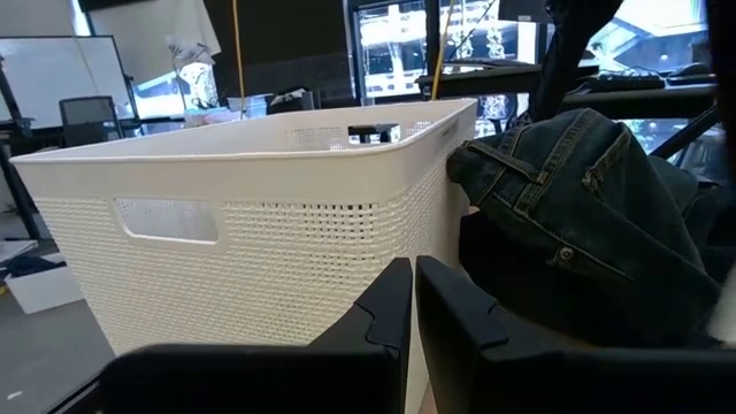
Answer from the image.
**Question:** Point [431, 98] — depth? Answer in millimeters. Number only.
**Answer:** 1197

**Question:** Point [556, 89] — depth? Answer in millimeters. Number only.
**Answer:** 607

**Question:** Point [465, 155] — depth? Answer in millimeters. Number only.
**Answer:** 282

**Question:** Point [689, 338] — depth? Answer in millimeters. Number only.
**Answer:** 309

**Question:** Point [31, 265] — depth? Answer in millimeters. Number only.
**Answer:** 2292

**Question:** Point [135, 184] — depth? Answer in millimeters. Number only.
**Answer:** 226

